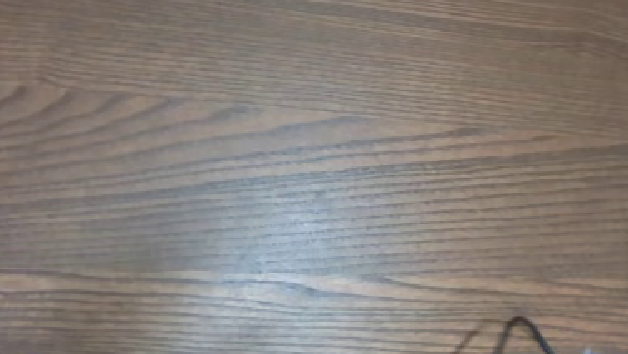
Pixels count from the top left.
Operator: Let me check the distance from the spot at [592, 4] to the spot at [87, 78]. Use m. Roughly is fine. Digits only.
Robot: 0.44
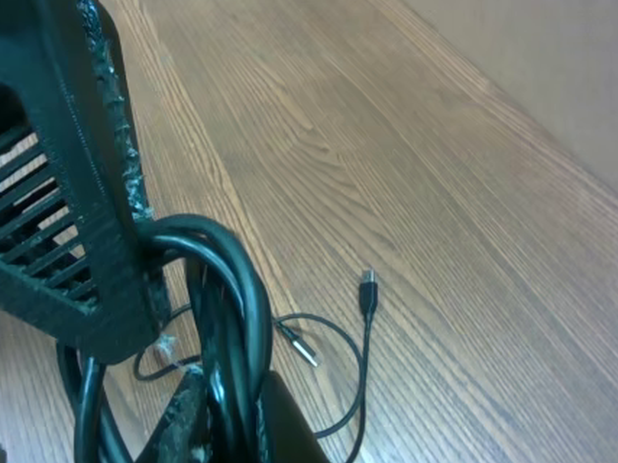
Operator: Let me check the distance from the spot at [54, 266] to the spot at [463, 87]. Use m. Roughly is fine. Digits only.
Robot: 0.64
